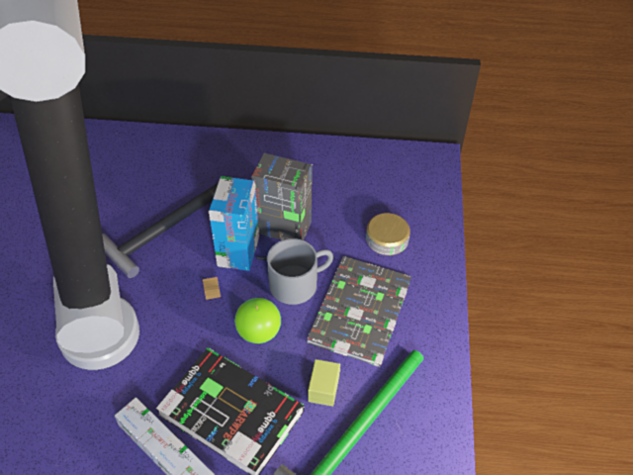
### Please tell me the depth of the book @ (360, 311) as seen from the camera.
4.5 feet

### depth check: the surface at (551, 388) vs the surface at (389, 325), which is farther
The surface at (551, 388)

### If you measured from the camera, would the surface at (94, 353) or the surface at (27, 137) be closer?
The surface at (27, 137)

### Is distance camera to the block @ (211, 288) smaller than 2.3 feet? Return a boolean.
False

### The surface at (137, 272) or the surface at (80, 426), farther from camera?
The surface at (137, 272)

